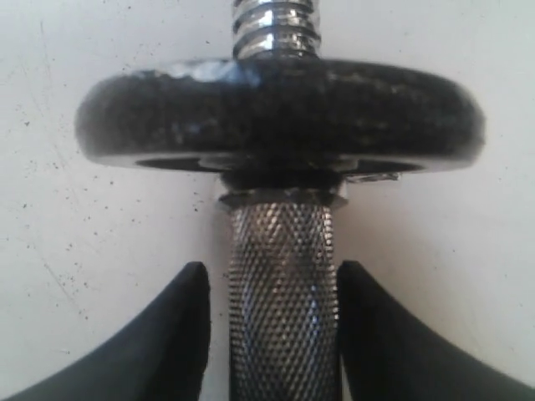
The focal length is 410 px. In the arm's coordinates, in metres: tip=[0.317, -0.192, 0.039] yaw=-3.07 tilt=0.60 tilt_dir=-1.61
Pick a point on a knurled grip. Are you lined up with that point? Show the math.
Knurled grip: at (283, 284)
Going straight down, the gripper lands at: (271, 291)
Gap right in the picture ≈ -0.001 m
Gap up in the picture ≈ 0.003 m
Picture right, in the arm's axes = (cos(yaw), sin(yaw)) = (cos(-3.07), sin(-3.07)) = (-0.997, -0.072)
Picture up, in the arm's axes = (-sin(yaw), cos(yaw)) = (0.072, -0.997)
Move = gap right × picture right + gap up × picture up = -0.001 × (-0.997, -0.072) + 0.003 × (0.072, -0.997) = (0.001, -0.003) m
Target = tip + move = (0.317, -0.192) + (0.001, -0.003) = (0.318, -0.195) m
Length of the move = √(0.001² + (-0.003)²) = 0.003 m
Lined up (within 0.02 m)? 0.003 < 0.02, so yes
